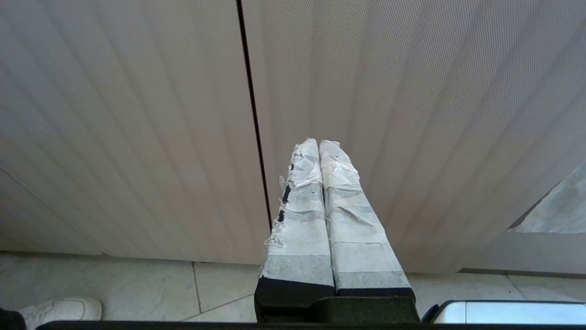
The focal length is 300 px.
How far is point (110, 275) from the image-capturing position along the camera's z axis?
0.731 metres

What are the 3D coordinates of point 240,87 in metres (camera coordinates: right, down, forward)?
(-0.057, -0.085, 0.309)

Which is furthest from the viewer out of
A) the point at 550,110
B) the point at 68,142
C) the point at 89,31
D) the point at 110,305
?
the point at 110,305

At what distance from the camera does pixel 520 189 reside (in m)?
0.418

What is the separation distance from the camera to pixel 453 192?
0.432 m

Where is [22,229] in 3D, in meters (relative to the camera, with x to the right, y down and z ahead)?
(-0.599, 0.133, 0.642)

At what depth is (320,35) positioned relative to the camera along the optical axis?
0.261 m

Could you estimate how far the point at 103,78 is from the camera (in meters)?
0.310

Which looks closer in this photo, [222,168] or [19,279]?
[222,168]

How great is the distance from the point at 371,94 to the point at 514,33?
12.8 centimetres

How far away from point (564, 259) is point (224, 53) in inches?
30.41

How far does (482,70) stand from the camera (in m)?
0.279

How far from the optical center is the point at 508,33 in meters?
0.251

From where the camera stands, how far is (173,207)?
0.513m

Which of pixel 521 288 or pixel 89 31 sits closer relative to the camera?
pixel 89 31

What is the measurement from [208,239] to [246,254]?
0.327ft

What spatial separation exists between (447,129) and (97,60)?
1.254 feet

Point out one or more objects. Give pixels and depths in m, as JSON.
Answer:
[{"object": "ribbed cabinet door", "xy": [137, 114], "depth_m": 0.347}]
